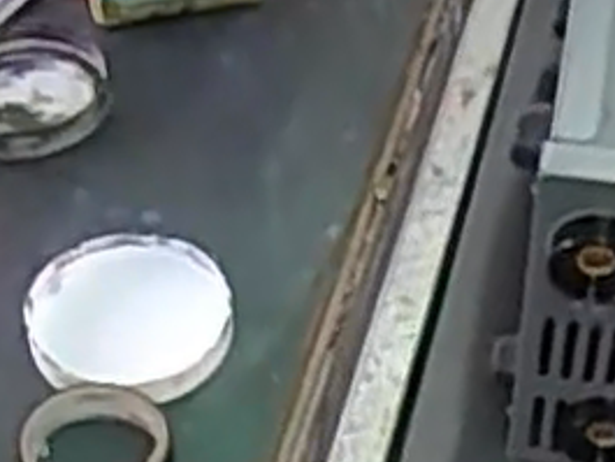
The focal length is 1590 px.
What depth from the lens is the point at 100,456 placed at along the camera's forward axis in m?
0.626

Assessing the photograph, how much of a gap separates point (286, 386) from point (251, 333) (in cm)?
3.5

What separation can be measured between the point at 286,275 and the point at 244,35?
0.580 ft

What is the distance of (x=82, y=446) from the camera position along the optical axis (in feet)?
2.070

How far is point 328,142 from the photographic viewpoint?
75.8 cm

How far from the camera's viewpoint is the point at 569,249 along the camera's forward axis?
52.1 cm

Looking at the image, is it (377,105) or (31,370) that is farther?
(377,105)

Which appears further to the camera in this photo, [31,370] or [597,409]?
[31,370]

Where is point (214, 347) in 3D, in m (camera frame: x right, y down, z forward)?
(-0.038, 0.047, 0.644)

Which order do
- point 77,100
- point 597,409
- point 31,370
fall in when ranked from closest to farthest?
point 597,409 → point 31,370 → point 77,100

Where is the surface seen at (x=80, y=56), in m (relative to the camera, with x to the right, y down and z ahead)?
(-0.112, -0.086, 0.784)

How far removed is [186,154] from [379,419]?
19.3 cm

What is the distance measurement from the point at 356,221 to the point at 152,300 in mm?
102

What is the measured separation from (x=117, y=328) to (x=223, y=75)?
0.193 meters

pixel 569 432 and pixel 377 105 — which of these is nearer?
pixel 569 432

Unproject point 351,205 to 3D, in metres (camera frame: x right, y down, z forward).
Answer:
(0.020, -0.011, 0.717)

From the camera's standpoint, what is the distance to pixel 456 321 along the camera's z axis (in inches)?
25.78

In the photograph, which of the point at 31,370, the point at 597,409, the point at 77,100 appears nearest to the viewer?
the point at 597,409

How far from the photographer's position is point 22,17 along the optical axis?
2.621 feet

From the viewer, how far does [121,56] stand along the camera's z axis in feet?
2.644

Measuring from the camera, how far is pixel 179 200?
74.2 centimetres

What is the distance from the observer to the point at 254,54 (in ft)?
2.667

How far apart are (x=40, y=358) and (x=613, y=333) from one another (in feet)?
0.780
